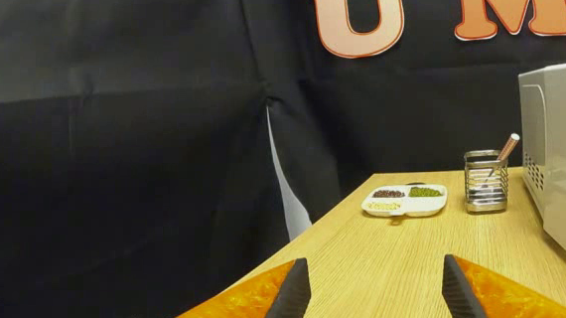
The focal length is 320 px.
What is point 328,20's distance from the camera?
863mm

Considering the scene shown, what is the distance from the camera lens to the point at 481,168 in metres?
0.49

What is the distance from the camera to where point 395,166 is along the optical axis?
0.91 meters

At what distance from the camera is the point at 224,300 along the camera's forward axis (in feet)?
0.39

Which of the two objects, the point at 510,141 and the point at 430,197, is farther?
the point at 430,197

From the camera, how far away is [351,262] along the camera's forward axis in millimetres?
421

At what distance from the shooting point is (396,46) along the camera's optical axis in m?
0.79

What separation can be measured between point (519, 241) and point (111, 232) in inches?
30.58

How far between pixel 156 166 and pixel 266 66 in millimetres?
521

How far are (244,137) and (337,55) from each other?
1.287 ft

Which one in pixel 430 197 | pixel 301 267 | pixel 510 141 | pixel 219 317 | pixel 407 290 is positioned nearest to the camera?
pixel 219 317

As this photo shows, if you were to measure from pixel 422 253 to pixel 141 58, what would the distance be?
73.7 centimetres

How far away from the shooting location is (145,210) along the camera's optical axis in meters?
0.70

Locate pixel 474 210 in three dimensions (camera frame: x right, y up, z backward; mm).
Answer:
(336, -115, -491)

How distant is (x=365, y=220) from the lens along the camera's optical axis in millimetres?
574

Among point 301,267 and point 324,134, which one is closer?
point 301,267

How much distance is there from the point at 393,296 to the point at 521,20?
2.649 ft

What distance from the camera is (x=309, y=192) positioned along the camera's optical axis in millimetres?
1103

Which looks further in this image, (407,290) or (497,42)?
(497,42)

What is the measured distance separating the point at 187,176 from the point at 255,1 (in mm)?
676

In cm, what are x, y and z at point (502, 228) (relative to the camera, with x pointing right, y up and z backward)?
(34.2, -13.9, -41.2)

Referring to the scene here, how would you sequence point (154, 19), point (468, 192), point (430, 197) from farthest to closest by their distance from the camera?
1. point (154, 19)
2. point (430, 197)
3. point (468, 192)

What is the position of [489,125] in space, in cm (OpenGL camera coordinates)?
(54.3, 9.3, -71.1)
